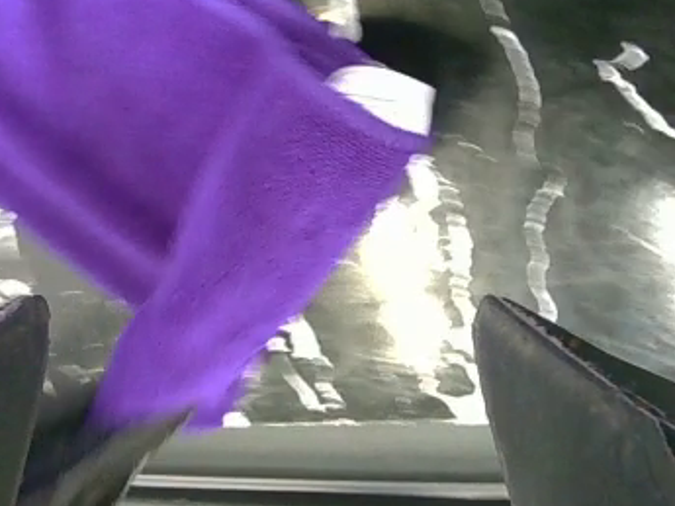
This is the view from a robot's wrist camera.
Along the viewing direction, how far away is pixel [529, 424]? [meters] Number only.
0.125
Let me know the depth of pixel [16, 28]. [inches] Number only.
11.6
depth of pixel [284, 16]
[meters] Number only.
0.258
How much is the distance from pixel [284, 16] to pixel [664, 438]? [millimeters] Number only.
207
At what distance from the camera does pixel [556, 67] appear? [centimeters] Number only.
23.7
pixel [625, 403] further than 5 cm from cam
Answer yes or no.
Yes.
